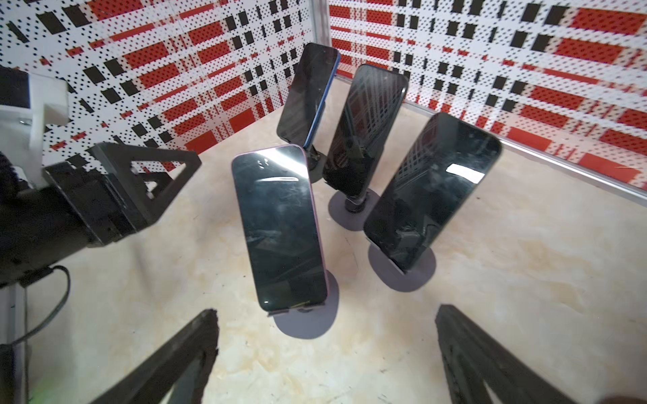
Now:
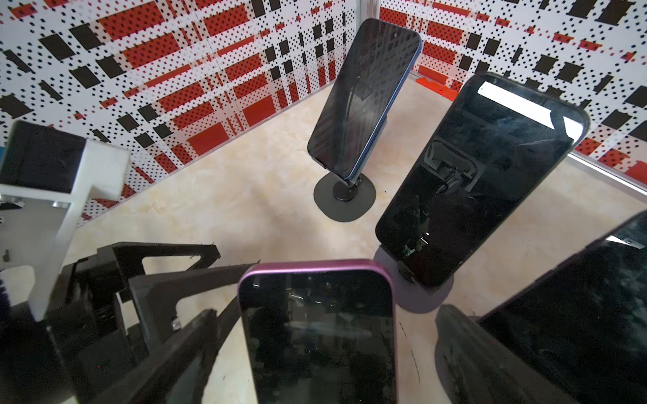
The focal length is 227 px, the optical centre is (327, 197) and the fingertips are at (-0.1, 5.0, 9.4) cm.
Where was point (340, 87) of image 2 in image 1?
[296, 88]
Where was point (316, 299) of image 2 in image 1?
[267, 166]
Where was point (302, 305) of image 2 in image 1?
[263, 168]
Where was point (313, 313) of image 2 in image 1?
[269, 173]
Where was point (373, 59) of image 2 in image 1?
[314, 68]
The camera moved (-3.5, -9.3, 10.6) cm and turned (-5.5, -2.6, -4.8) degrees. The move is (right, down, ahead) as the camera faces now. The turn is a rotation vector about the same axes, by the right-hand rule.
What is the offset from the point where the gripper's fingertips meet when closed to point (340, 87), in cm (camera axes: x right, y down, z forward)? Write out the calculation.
Match in image 1: (296, 88)
Lens distortion: small, but non-square pixels can throw off triangulation
Depth by eye ≈ 25.0 cm
Right of the camera ≈ 1.4 cm
Down from the camera ≈ -11.4 cm
Offset = (right, down, depth) - fingertips = (1.4, -11.4, 25.0) - (-0.1, 5.0, 9.4) = (1.5, -16.4, 15.6) cm
Between the fingers? no
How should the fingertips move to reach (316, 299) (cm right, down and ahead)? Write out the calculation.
Match in image 1: (267, 166)
Lens distortion: small
Without the rotation = (267, 166) rotated by (5.5, 2.6, 4.8) degrees = (281, 139)
Disparity in y = 139 - 299 = -160 px
Pixels from centre = 139 - 197 = -58 px
Depth = (focal length × move down - pixels from centre × move ahead) / disparity = (227 × (-9.3) - (-58) × 10.6) / (-160) = (-2111.1 - (-614.8)) / (-160) = -1496.3 / (-160) = 9.4 cm
Right of the camera ≈ -0.5 cm
Down from the camera ≈ 4.0 cm
Offset = (right, down, depth) - fingertips = (-0.5, 4.0, 9.4) - (-0.1, 5.0, 9.4) = (-0.4, -1.0, 0.0) cm
Between the fingers? yes
